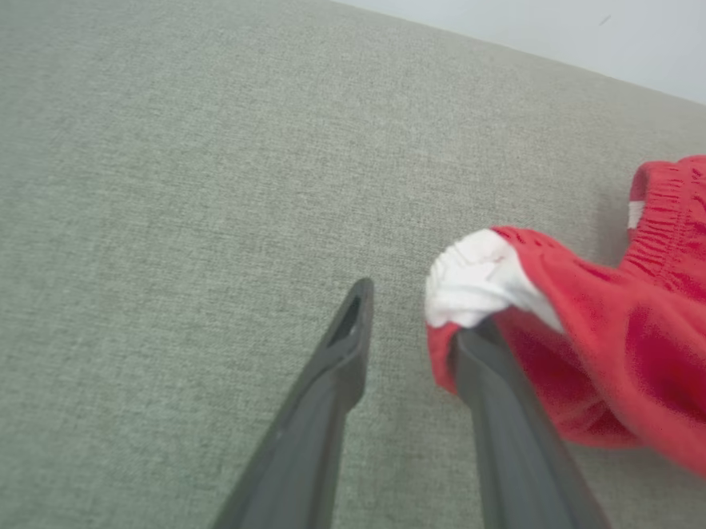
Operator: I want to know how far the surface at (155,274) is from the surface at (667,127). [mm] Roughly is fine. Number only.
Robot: 346
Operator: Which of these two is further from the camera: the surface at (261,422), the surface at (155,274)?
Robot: surface at (155,274)
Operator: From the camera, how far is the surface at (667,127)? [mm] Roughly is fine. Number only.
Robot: 263
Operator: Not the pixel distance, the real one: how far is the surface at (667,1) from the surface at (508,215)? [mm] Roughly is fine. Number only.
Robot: 452
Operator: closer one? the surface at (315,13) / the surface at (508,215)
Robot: surface at (508,215)
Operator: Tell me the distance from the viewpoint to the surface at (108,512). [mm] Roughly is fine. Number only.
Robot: 116
